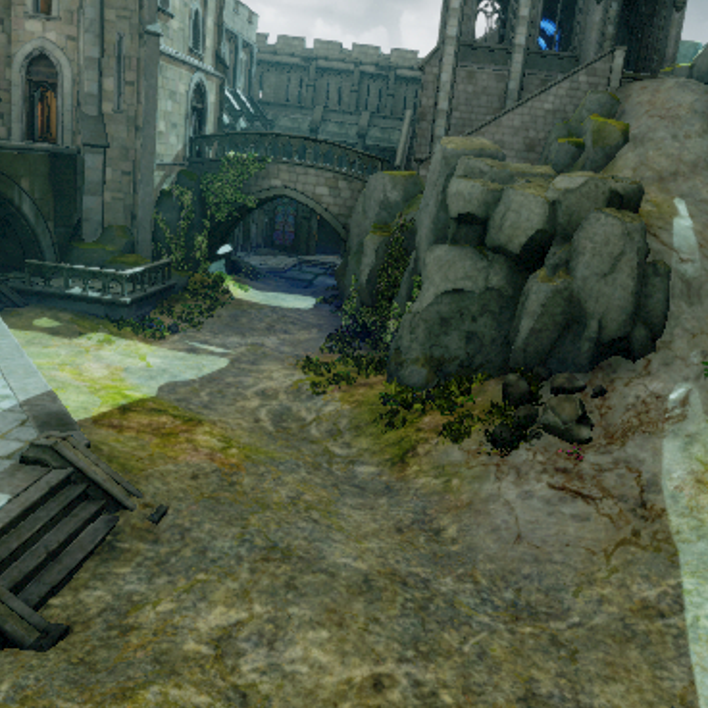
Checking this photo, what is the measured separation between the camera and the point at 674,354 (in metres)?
15.0

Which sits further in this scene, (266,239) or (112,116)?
(266,239)

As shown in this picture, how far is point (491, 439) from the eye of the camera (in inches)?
584

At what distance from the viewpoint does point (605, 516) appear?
12.3 metres

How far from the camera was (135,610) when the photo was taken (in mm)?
9497

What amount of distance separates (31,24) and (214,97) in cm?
856

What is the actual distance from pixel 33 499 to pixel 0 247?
692 inches

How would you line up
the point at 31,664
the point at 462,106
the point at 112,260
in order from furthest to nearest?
the point at 462,106
the point at 112,260
the point at 31,664

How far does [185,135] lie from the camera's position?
28.5 metres

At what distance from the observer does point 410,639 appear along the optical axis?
9449mm

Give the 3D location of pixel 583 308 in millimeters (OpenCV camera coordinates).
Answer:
(6113, -1228, 15749)

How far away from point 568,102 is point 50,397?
23596mm

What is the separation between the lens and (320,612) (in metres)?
9.70

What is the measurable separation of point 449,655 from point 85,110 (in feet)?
79.9

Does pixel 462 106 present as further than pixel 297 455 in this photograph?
Yes

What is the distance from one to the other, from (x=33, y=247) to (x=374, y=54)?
32.3 m

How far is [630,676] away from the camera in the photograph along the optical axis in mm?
9084

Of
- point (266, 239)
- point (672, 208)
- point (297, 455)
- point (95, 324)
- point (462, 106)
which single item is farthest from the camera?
point (266, 239)

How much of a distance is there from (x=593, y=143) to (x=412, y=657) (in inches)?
809

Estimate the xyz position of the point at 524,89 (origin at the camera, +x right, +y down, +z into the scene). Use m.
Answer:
(8.38, -13.03, 28.30)

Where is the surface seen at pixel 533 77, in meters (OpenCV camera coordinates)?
(8.81, -13.54, 28.07)

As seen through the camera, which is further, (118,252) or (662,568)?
(118,252)

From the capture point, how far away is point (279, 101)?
158ft
